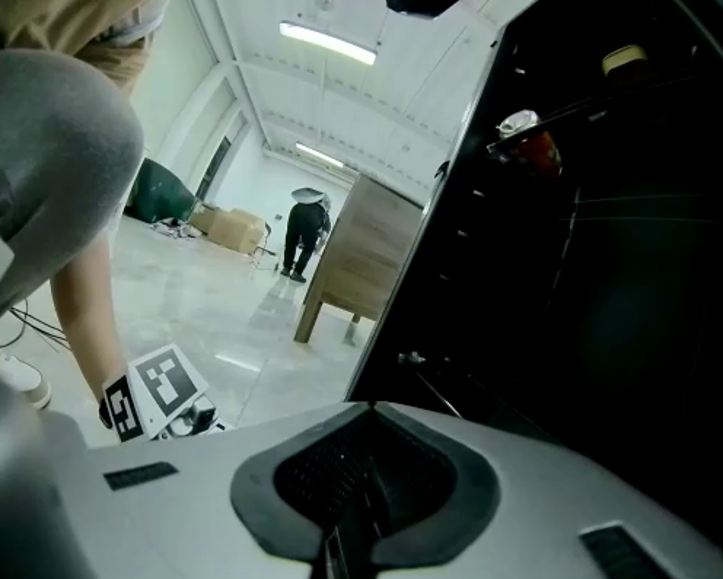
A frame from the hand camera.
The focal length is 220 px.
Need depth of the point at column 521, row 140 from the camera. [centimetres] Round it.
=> 22 cm
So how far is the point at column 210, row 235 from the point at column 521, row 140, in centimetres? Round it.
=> 458 cm
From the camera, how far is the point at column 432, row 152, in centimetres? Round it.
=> 395 cm
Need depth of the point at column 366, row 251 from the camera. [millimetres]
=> 966 mm
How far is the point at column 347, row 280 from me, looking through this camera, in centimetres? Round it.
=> 97 cm
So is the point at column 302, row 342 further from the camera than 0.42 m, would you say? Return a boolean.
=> true
